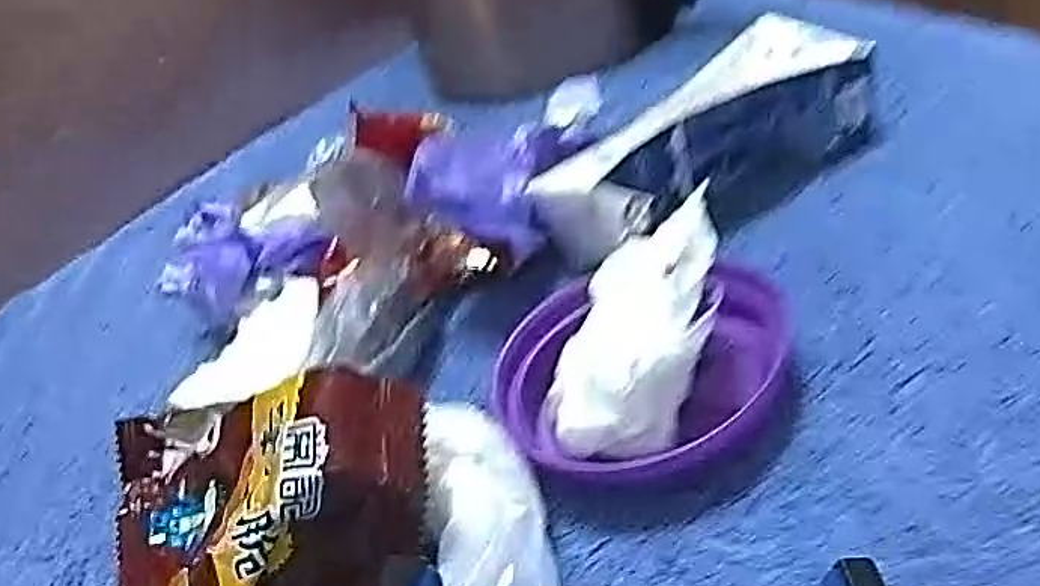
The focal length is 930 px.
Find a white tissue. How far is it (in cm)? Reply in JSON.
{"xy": [635, 336], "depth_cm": 22.4}
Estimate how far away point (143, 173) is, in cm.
52.7
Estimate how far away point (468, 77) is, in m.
0.48
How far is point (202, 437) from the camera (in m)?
0.25
